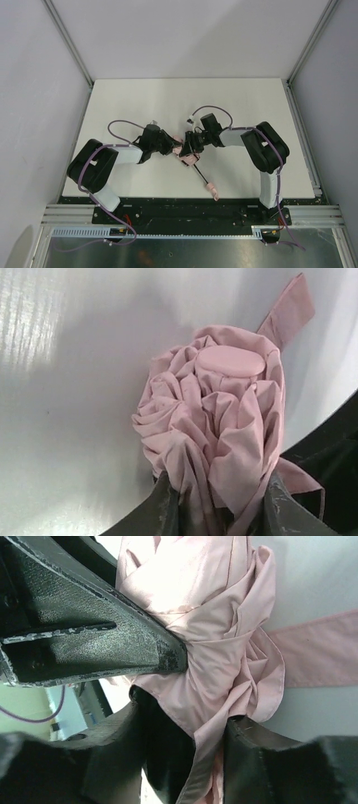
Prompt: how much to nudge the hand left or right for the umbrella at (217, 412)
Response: 2 mm to the left.

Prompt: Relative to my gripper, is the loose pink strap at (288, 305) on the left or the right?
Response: Right.

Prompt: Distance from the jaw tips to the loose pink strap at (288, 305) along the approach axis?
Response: 95 mm.

